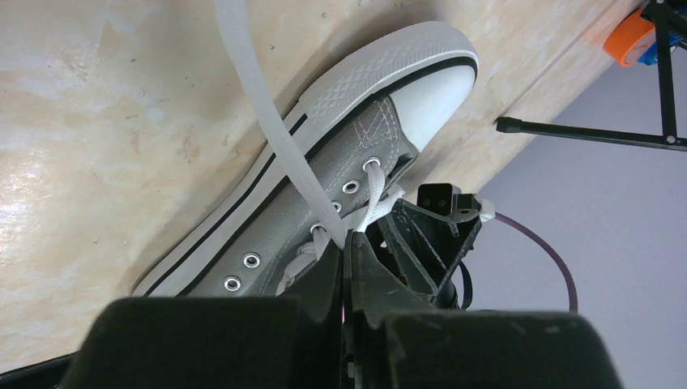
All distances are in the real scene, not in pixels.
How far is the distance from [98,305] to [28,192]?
10.1 centimetres

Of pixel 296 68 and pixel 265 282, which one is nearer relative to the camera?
pixel 296 68

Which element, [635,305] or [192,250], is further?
[635,305]

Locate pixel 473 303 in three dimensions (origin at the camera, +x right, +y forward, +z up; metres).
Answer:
(0.254, 0.711, -0.222)

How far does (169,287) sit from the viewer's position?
0.19 m

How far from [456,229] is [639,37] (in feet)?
1.17

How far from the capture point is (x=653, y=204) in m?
0.58

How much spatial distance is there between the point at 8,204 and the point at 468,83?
20.0cm

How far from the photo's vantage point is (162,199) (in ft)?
0.55

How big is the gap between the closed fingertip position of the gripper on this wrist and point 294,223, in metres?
0.04

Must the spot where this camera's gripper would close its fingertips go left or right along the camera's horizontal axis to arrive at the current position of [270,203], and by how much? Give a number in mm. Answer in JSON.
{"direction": "left", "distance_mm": 40}

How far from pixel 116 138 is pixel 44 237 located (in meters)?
0.06

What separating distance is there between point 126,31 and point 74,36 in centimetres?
1.3

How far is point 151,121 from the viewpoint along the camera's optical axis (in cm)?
13.3

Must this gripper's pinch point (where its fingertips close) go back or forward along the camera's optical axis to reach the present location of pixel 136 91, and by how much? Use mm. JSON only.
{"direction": "back", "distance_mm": 28}

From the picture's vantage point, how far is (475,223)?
0.30 meters

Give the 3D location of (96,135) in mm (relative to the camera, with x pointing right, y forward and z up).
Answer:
(-90, 124, 21)

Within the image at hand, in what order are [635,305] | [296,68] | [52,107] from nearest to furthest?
[52,107]
[296,68]
[635,305]

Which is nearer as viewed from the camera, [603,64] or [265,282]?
[265,282]

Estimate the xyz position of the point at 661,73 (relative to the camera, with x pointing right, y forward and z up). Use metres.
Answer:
(0.325, 0.360, 0.126)

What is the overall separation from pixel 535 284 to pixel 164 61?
71.5 cm

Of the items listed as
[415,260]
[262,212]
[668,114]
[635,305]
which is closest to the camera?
[262,212]

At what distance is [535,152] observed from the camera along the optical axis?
66.3cm

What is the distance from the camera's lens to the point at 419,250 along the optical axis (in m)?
0.26

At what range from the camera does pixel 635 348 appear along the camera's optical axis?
0.58 meters

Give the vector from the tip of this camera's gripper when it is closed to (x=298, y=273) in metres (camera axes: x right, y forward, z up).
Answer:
(-0.028, 0.044, -0.024)

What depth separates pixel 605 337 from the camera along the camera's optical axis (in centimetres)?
60.2
